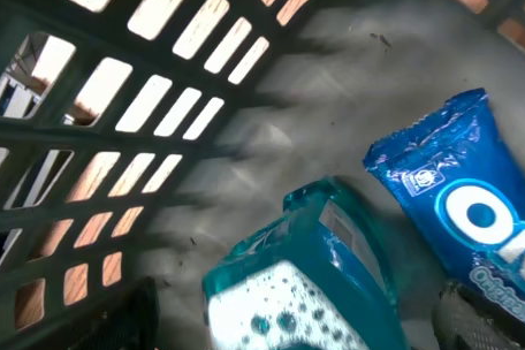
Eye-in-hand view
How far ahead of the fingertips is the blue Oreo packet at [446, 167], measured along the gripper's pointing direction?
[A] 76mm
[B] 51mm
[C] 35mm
[A]
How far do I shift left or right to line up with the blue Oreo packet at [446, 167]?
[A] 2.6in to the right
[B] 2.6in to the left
[A]
